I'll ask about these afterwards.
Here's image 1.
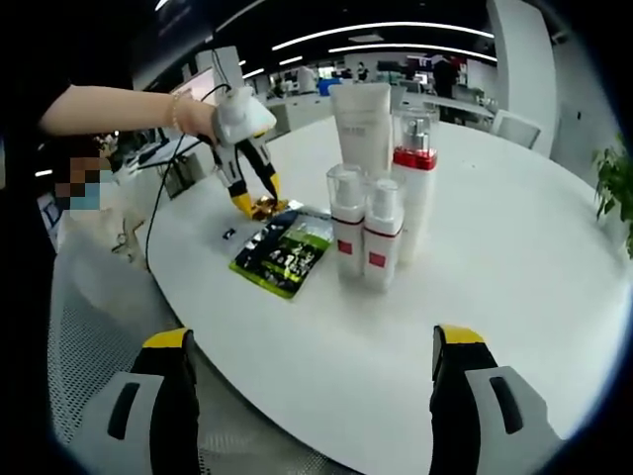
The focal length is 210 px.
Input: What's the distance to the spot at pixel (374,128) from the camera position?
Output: 0.163 meters
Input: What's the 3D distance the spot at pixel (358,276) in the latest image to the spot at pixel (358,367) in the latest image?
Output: 0.094 meters
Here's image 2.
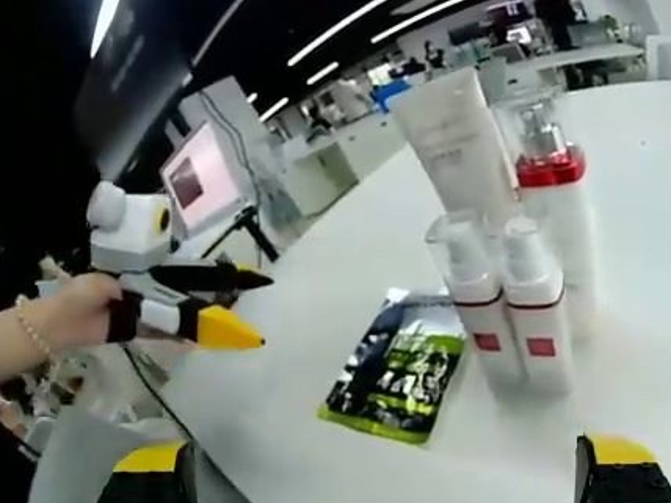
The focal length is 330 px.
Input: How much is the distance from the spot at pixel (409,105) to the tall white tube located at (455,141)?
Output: 0.035 meters
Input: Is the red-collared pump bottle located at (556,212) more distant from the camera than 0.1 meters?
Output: Yes
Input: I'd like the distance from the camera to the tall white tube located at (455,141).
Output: 0.175 meters
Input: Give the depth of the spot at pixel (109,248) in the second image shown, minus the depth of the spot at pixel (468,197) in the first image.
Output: -0.064 meters
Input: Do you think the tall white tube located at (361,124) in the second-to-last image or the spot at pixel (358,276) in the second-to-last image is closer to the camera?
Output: The tall white tube located at (361,124) in the second-to-last image
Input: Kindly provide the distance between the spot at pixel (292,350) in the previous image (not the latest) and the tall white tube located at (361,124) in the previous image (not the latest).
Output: 0.219 meters
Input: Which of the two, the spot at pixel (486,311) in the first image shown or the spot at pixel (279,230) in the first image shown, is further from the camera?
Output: The spot at pixel (279,230) in the first image shown
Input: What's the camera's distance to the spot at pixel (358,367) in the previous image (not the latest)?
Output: 0.155 meters
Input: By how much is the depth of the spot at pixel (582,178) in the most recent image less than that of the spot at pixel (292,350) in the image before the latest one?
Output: 0.045 meters
